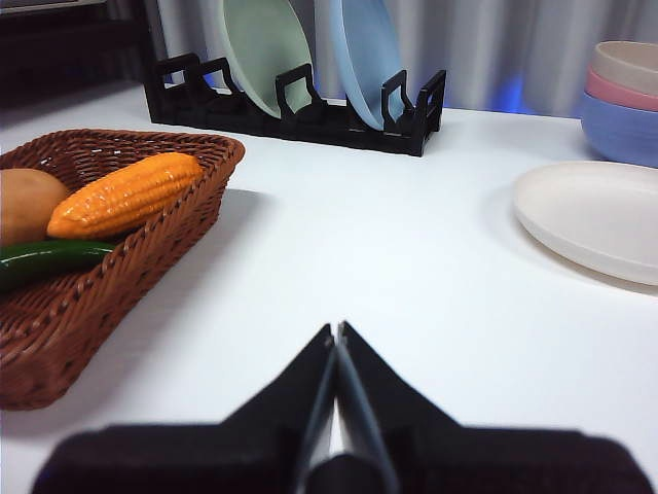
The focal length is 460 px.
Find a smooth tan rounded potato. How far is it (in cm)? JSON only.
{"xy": [25, 205], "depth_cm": 30.4}
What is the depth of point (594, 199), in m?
0.431
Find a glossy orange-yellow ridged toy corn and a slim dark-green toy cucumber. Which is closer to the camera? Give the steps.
Glossy orange-yellow ridged toy corn: pixel (125, 193), depth ≈ 33.2 cm
Slim dark-green toy cucumber: pixel (46, 257), depth ≈ 29.8 cm
Depths: 29.8 < 33.2
Closer: slim dark-green toy cucumber
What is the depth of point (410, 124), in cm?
56.5
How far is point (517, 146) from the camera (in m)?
0.576
